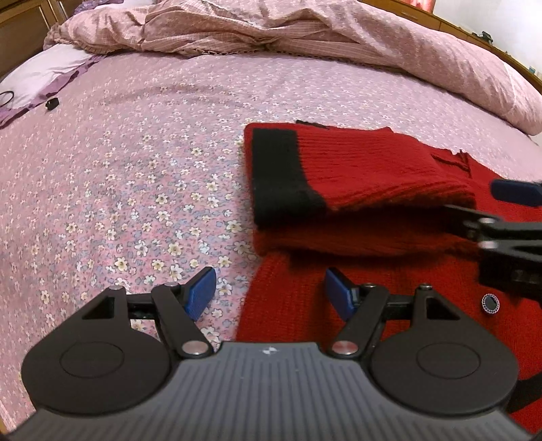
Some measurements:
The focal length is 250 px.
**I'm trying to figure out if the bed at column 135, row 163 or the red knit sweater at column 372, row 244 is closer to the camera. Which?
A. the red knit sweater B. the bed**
A. the red knit sweater

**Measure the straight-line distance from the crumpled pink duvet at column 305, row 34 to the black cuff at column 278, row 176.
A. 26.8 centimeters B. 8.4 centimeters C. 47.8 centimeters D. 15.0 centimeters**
C. 47.8 centimeters

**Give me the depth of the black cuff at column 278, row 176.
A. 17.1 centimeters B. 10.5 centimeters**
A. 17.1 centimeters

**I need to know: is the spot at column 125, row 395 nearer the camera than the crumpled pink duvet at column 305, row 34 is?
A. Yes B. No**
A. Yes

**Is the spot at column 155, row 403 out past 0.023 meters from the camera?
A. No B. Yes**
B. Yes

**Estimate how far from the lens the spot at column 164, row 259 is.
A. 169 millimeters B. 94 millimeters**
A. 169 millimeters

